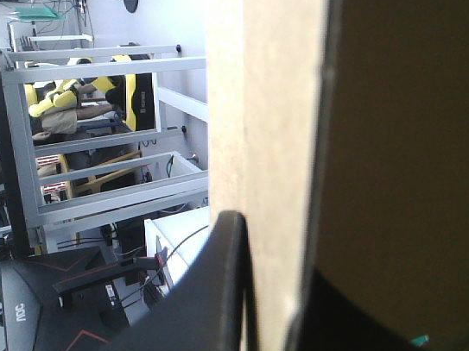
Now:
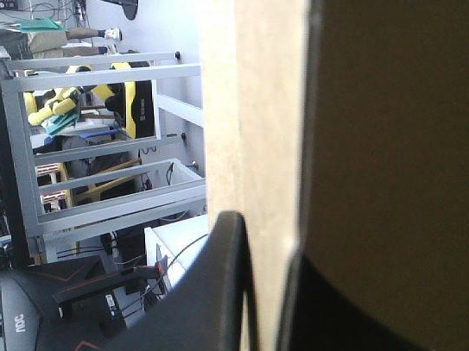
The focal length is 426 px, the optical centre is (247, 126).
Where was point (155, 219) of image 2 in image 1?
[155, 211]
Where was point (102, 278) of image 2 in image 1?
[102, 269]
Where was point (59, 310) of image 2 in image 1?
[59, 299]
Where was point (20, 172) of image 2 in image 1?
[20, 163]
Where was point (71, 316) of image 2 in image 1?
[71, 306]
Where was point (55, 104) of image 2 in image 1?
[56, 96]
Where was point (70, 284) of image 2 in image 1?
[70, 274]
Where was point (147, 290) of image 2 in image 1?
[146, 280]
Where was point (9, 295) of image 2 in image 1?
[10, 284]
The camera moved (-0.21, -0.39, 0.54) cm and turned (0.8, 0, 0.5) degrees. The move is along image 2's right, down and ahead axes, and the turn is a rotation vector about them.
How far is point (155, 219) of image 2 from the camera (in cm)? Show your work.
Match in image 1: (155, 211)
Lens distortion: small
Corrected for the turn = (155, 211) rotated by (-0.8, 0, -0.5) degrees = (156, 218)
Parallax in x = 156 - 155 = 1 px, too small to triangulate
Depth: about 224.3 cm
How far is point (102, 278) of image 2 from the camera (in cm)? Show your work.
Match in image 1: (102, 269)
Lens distortion: small
Corrected for the turn = (102, 269) rotated by (-0.8, 0, -0.5) degrees = (103, 277)
Parallax in x = 103 - 102 = 1 px, too small to triangulate
Depth: about 159.2 cm
